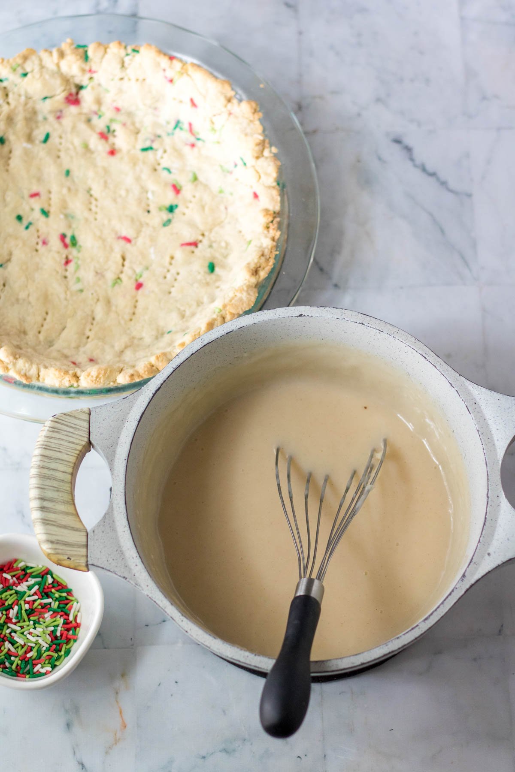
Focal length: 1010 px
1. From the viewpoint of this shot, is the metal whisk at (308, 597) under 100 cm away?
yes
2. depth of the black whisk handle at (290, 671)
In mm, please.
579
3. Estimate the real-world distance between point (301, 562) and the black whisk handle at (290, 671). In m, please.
0.149
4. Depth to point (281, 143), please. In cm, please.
88.3
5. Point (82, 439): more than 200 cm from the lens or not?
no
